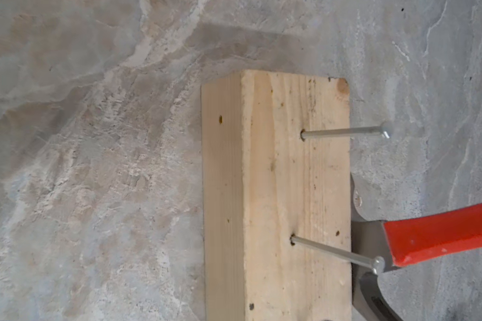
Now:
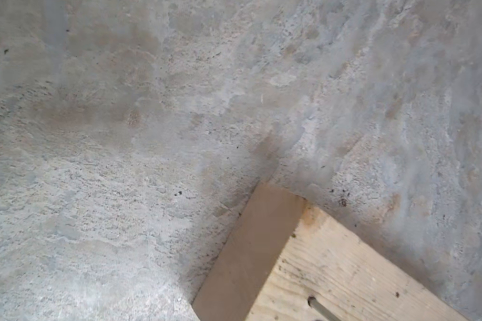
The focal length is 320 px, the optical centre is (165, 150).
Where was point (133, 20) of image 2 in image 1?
out of view
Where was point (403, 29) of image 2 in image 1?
[62, 207]
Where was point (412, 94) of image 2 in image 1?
[104, 275]
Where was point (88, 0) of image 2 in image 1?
out of view
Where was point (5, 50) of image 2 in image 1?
out of view
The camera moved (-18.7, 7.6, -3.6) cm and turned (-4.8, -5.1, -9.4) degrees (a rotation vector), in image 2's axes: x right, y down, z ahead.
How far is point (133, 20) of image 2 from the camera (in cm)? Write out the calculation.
In image 1: out of view, so can't triangulate
Depth by eye ≈ 14.8 cm
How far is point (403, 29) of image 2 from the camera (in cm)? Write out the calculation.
In image 1: (62, 207)
Lens distortion: small, but non-square pixels can throw off triangulation
Depth by eye ≈ 19.9 cm
